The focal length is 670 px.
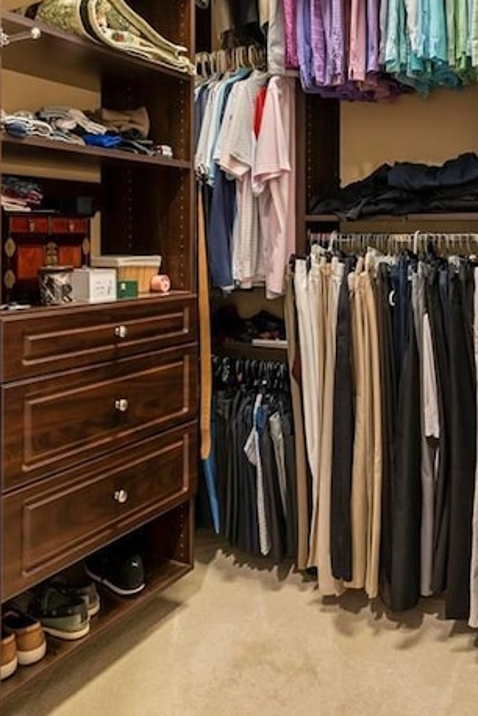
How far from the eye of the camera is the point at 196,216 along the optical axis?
2189 millimetres

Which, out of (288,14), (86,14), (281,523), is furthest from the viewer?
(281,523)

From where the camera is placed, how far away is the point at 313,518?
236 cm

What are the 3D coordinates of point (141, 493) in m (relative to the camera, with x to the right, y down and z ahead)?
(-0.28, 0.37, 2.07)

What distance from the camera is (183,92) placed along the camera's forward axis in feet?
6.92

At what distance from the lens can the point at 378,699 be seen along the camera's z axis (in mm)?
1849

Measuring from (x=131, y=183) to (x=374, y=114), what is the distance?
0.95m

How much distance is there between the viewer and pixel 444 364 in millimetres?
1974

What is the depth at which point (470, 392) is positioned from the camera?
1959mm

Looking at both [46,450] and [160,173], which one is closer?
[46,450]

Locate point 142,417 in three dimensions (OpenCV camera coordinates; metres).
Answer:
(-0.27, 0.15, 2.03)

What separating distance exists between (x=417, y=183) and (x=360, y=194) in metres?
0.22

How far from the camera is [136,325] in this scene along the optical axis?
1.95 metres

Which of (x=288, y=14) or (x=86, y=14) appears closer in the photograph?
(x=86, y=14)

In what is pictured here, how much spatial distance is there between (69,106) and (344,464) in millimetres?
1494

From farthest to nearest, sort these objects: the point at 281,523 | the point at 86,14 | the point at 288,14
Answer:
the point at 281,523 > the point at 288,14 > the point at 86,14

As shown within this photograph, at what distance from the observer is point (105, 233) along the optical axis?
7.78ft

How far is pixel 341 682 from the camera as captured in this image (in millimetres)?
1916

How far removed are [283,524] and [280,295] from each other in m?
0.80

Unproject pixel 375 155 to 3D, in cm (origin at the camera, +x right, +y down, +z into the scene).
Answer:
(52, -78, 244)

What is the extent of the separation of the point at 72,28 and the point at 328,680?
1864 millimetres

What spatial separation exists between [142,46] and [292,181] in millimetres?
678
